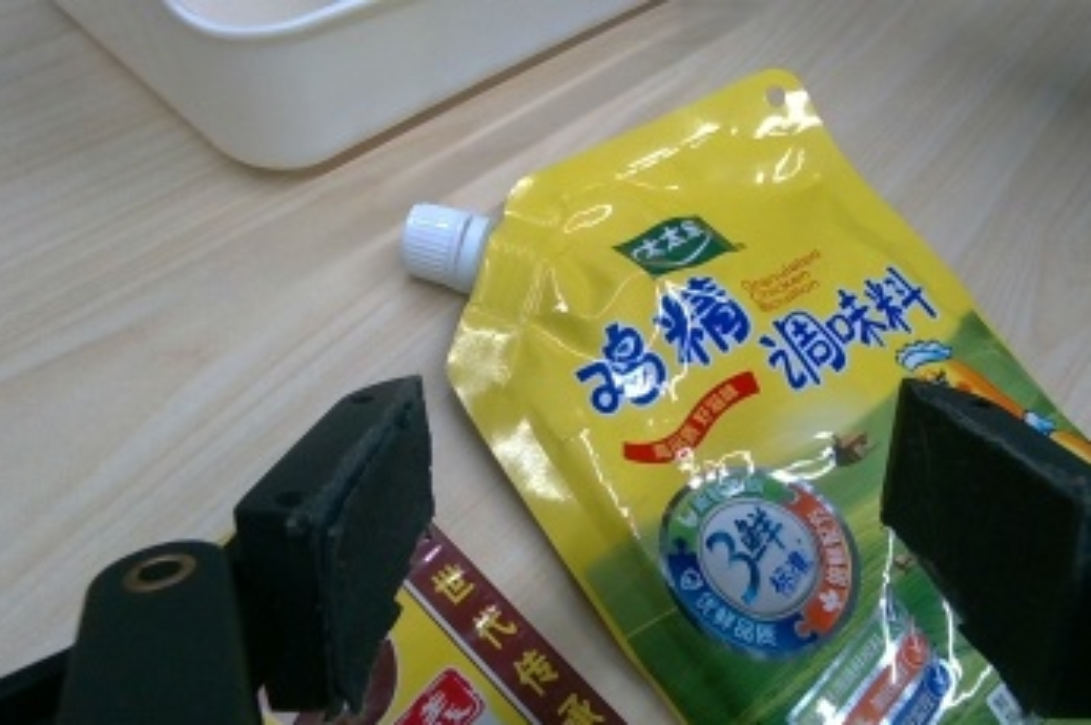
Which side of the image should the snack bag at <714, 307> move toward to become horizontally centred?
Left

Does the white cap at <449, 231> measure over 0.9 centimetres across?
Yes

Relative to the white cap at <449, 231>, tell me if the snack bag at <714, 307> is right or left in the image.
Right

